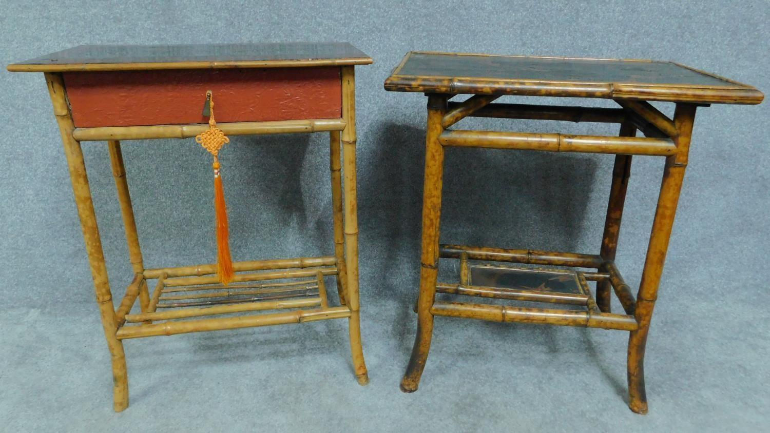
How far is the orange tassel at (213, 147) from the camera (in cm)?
104.6
